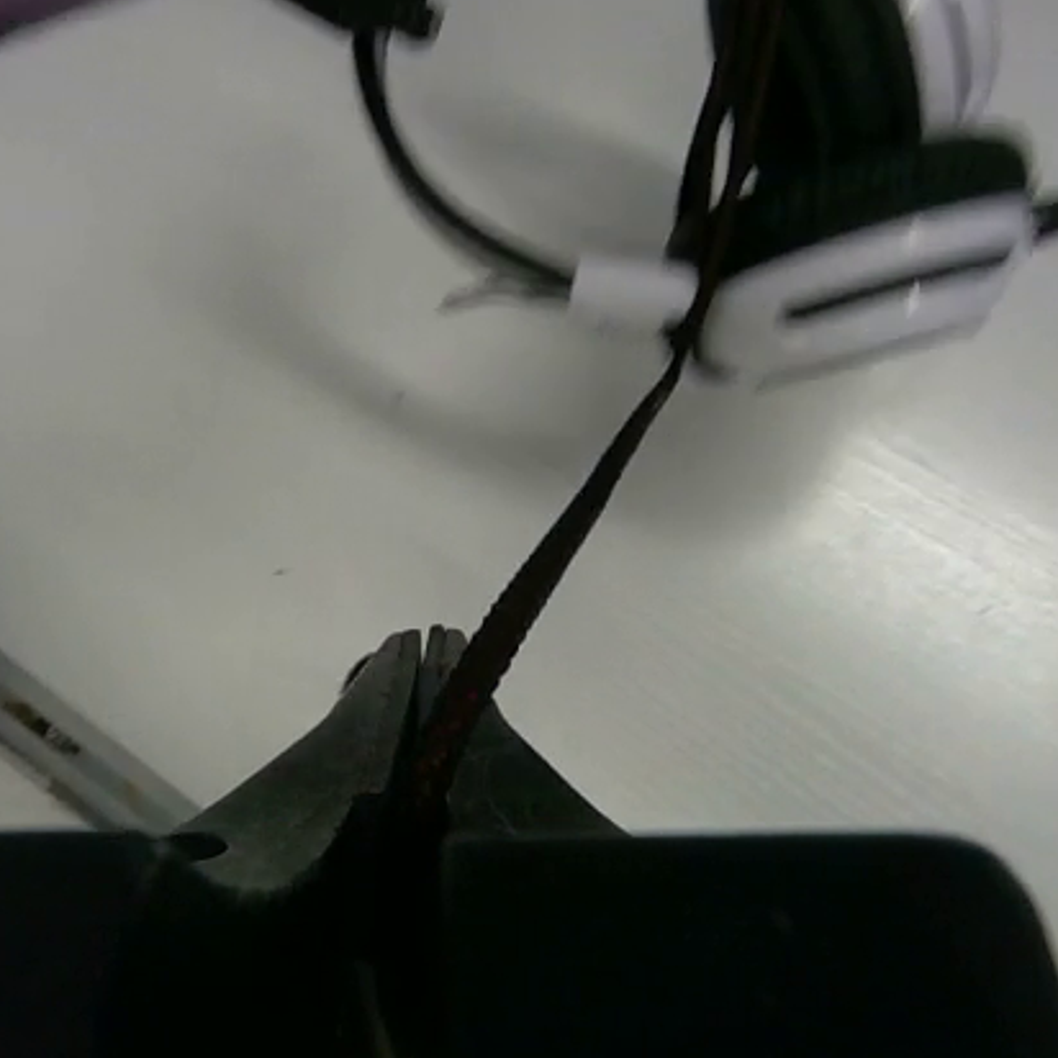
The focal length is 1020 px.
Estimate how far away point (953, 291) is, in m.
0.27
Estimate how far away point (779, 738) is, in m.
0.39
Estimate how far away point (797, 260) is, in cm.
26.7
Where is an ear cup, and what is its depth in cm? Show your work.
Position in the image: (792, 216)
Endpoints: (737, 226), (1028, 163)
Size in pixels = sqrt((1028 - 737)^2 + (226 - 163)^2) = 298 px
Actual size: about 7.8 cm
Distance = focal length * actual size / size in pixels = 1020 * 7.8 / 298 = 26.7 cm
